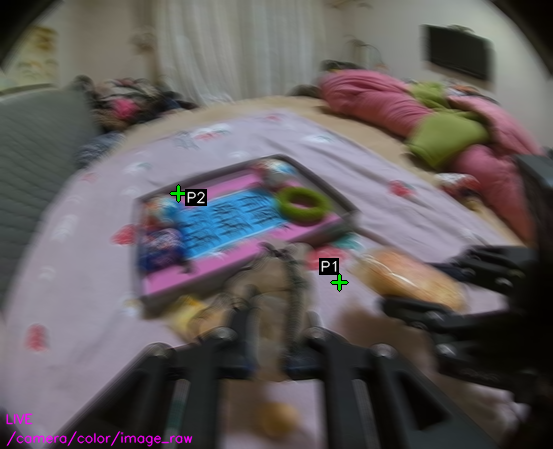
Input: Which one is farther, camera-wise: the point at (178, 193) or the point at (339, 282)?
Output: The point at (178, 193)
